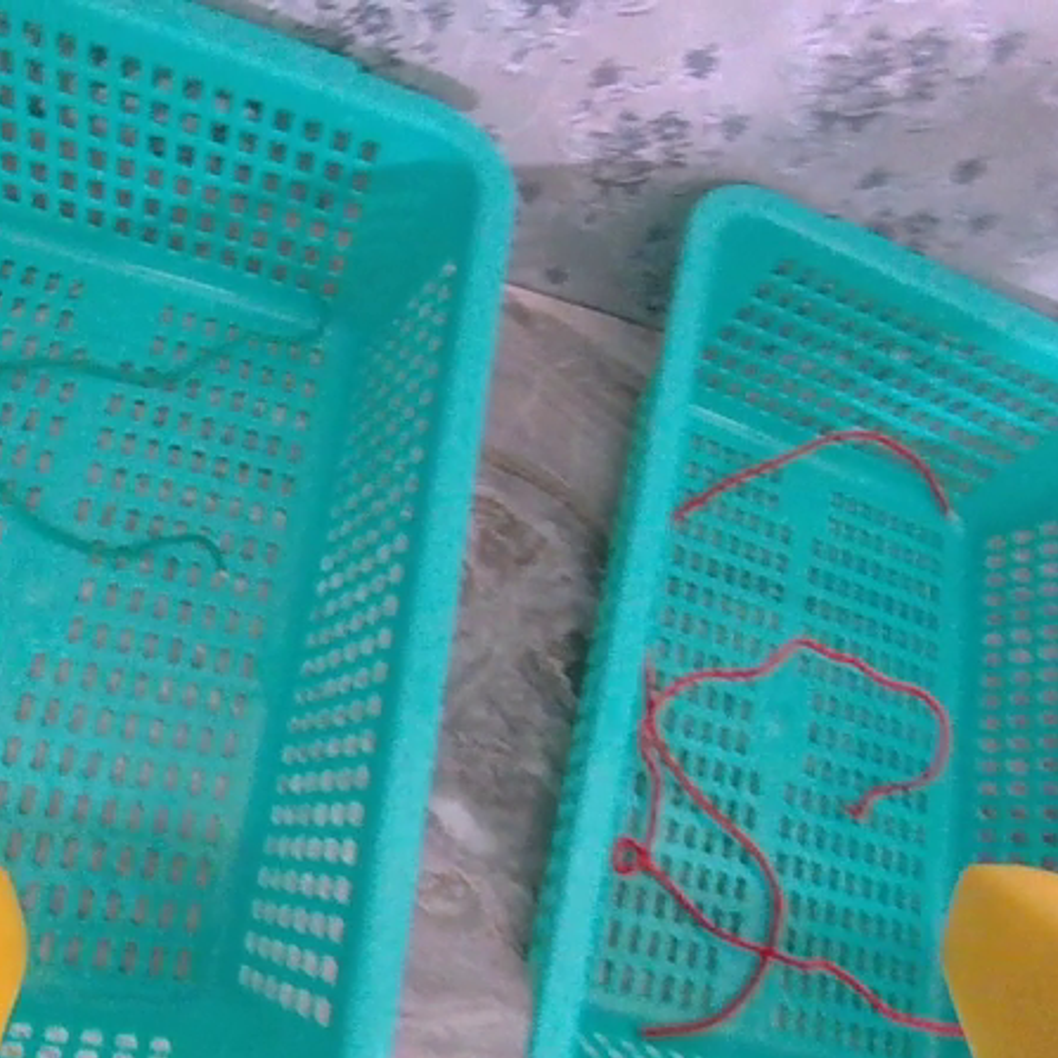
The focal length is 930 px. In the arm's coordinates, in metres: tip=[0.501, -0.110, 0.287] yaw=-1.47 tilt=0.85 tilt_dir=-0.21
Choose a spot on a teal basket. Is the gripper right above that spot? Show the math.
Teal basket: pixel (1049, 609)
Where the gripper would land: (247, 909)
Offset right in the picture ≈ 0.352 m
Offset up in the picture ≈ 0.129 m
Picture right, in the arm's axes = (cos(yaw), sin(yaw)) = (cos(-1.47), sin(-1.47)) = (0.101, -0.995)
Picture up, in the arm's axes = (-sin(yaw), cos(yaw)) = (0.995, 0.101)
Move = offset right * picture right + offset up * picture up = 0.352 * (0.101, -0.995) + 0.129 * (0.995, 0.101) = (0.164, -0.337) m
Target = tip + move = (0.501, -0.110) + (0.164, -0.337) = (0.665, -0.447) m
Length of the move = sqrt(0.164^2 + (-0.337)^2) = 0.375 m
Lined up (within 0.02 m)? 0.375 >= 0.02, so no
